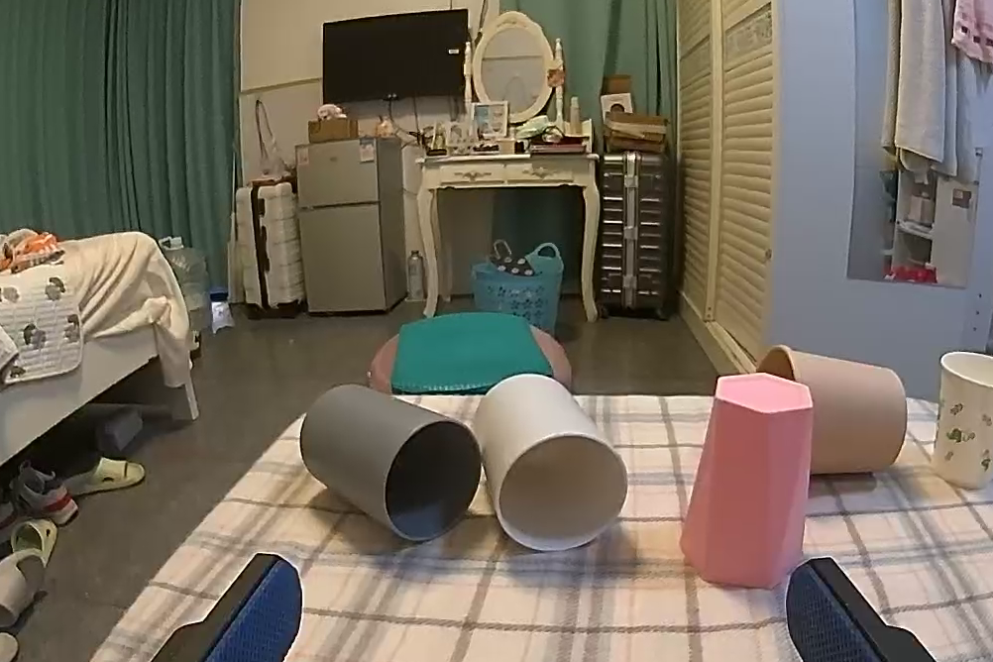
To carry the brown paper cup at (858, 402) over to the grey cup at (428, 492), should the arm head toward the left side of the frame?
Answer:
yes
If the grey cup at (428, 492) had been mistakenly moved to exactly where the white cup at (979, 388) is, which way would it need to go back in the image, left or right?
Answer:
left
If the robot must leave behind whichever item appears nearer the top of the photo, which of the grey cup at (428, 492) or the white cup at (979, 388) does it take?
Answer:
the grey cup
